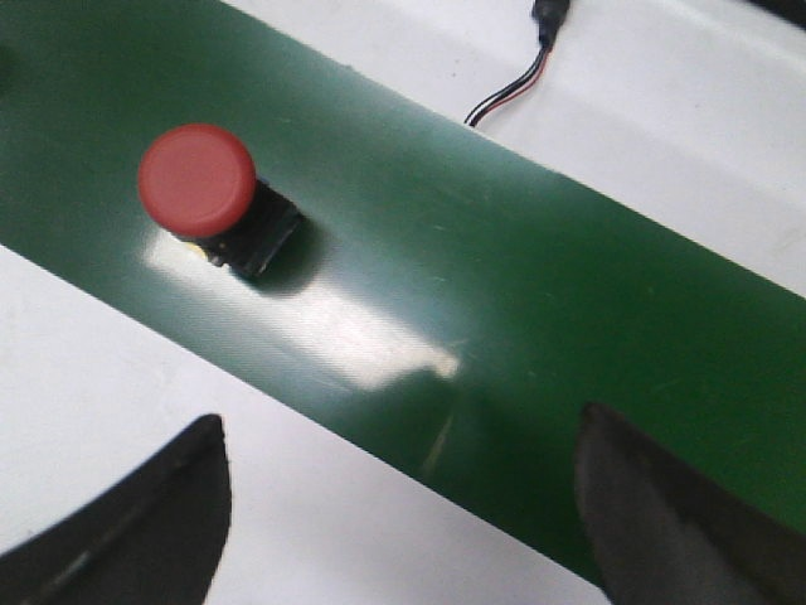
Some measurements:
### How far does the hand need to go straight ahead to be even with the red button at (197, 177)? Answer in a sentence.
The fingertips would draw level with the red button at (197, 177) after a forward move of 8.8 centimetres.

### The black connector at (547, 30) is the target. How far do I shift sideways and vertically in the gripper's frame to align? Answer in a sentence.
In the gripper's own frame, pointing the fingers straight at the black connector at (547, 30) calls for a shift of 7.7 centimetres right and 8.3 centimetres up.

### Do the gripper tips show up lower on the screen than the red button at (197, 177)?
Yes.

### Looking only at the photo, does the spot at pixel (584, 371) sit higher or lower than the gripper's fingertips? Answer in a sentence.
In the photo, the spot at pixel (584, 371) appears higher than the gripper's fingertips.

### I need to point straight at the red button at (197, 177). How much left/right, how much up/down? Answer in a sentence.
To aim the arm at the red button at (197, 177), jog it 6.4 centimetres left and 3.6 centimetres up.

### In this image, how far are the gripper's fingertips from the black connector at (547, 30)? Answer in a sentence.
The gap between the jaw tips and the black connector at (547, 30) is about 29.9 centimetres.

